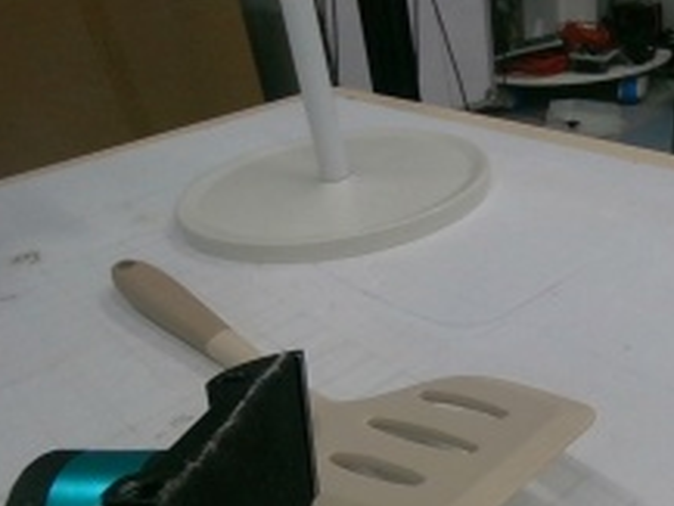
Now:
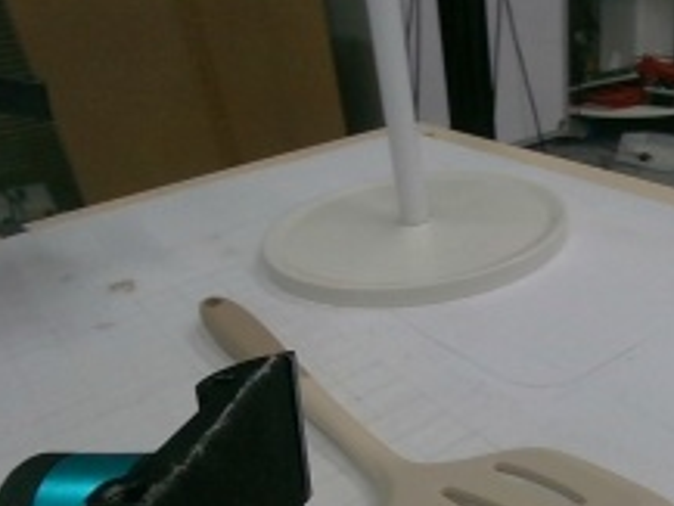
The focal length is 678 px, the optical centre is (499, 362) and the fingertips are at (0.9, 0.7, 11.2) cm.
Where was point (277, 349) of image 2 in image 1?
[196, 306]
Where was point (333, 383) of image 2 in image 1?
[257, 336]
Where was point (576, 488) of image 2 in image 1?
[497, 404]
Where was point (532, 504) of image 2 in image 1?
[455, 423]
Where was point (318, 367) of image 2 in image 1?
[241, 323]
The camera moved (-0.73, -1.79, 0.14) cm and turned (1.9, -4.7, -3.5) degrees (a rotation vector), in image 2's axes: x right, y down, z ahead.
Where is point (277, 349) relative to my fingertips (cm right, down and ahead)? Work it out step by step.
Same point in image 1: (196, 306)
Lens distortion: small
With the camera's turn undone = (196, 306) rotated by (-1.9, 4.7, 3.5) degrees = (264, 314)
Parallax in y = 314 − 349 = -35 px
Pixels from centre = 314 − 362 = -48 px
Depth = (focal length × move down − pixels from centre × move ahead) ÷ parallax = (678 × (-1.79) − (-48) × 0.14) ÷ (-35) = (-1213.62 − (-6.72)) ÷ (-35) = -1206.9 ÷ (-35) = 34.5 cm
Right of the camera = (x − centre x) × depth ÷ focal length = (277 − 499) × 34.5 ÷ 678 = -11.3 cm
Down from the camera = (y − centre y) × depth ÷ focal length = (349 − 362) × 34.5 ÷ 678 = -0.7 cm
Offset = (right, down, depth) − fingertips = (-11.3, -0.7, 34.5) − (0.9, 0.7, 11.2) = (-12.2, -1.4, 23.3) cm
Between the fingers? no
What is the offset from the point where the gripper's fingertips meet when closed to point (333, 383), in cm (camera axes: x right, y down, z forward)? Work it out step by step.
Same point in image 1: (257, 336)
Lens distortion: small
With the camera's turn undone = (257, 336) rotated by (-1.9, 4.7, 3.5) degrees = (320, 346)
Parallax in y = 346 − 383 = -37 px
Pixels from centre = 346 − 362 = -16 px
Depth = (focal length × move down − pixels from centre × move ahead) ÷ parallax = (678 × (-1.79) − (-16) × 0.14) ÷ (-37) = (-1213.62 − (-2.24)) ÷ (-37) = -1211.38 ÷ (-37) = 32.7 cm
Right of the camera = (x − centre x) × depth ÷ focal length = (333 − 499) × 32.7 ÷ 678 = -8.0 cm
Down from the camera = (y − centre y) × depth ÷ focal length = (383 − 362) × 32.7 ÷ 678 = 1.0 cm
Offset = (right, down, depth) − fingertips = (-8.0, 1.0, 32.7) − (0.9, 0.7, 11.2) = (-8.9, 0.3, 21.5) cm
Between the fingers? no
